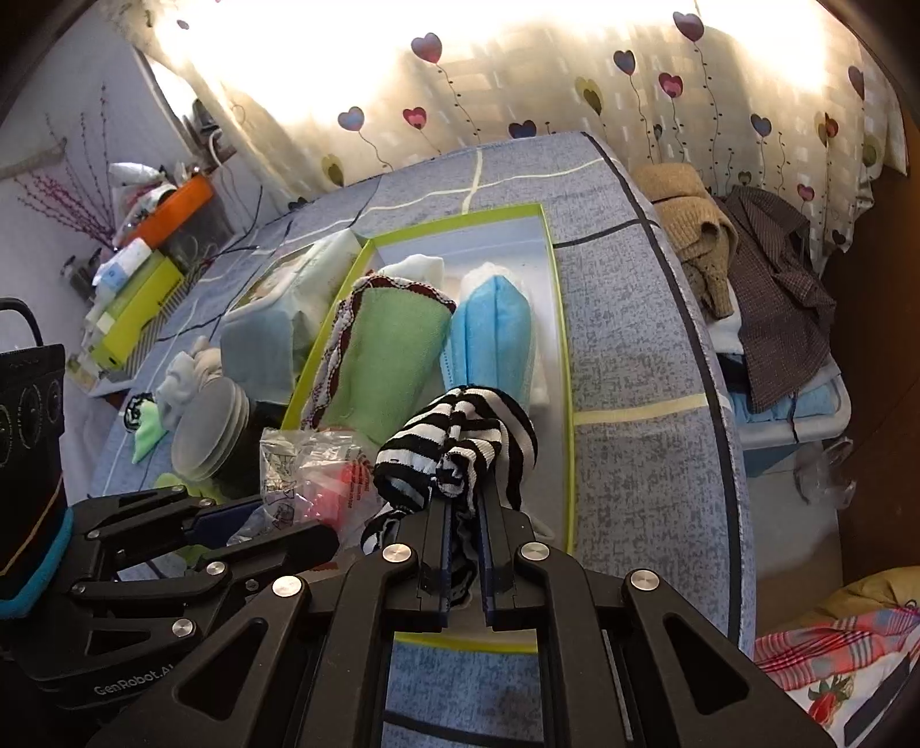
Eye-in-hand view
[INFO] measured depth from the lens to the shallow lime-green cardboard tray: 246 millimeters
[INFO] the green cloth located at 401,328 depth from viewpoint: 156 millimeters
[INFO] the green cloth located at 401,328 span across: 40 millimeters
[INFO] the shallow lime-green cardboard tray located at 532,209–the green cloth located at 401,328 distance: 167 millimeters
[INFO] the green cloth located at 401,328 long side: 69 millimeters
